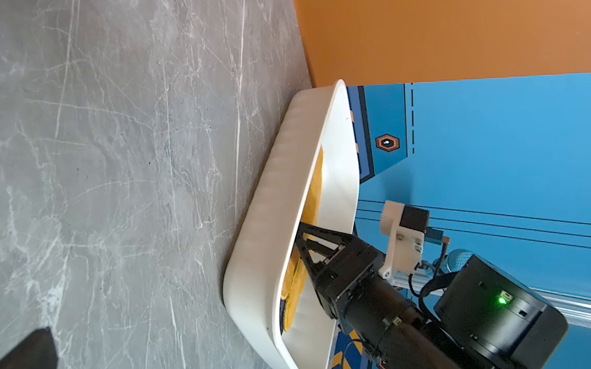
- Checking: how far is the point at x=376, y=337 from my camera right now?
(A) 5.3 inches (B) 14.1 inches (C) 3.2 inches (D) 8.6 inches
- (B) 14.1 inches
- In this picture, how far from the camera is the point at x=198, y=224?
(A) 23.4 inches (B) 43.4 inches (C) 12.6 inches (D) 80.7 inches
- (C) 12.6 inches
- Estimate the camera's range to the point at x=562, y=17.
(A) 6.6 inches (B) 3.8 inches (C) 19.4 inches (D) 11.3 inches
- (C) 19.4 inches
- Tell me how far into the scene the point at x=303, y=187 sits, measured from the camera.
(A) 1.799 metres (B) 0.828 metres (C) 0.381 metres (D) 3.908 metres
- (C) 0.381 metres
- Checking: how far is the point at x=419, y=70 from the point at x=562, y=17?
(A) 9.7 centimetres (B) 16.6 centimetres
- (B) 16.6 centimetres
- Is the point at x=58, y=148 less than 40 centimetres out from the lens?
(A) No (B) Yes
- (B) Yes
